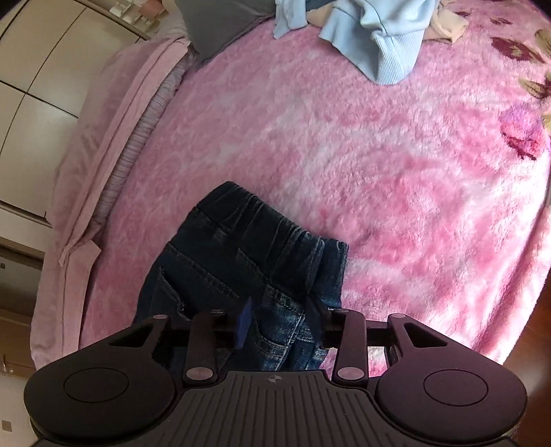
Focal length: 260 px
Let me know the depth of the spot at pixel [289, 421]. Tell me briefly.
Looks like 43 mm.
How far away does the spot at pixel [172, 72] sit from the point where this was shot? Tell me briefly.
The depth is 572 mm.
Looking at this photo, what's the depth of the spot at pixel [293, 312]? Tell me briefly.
161 mm.
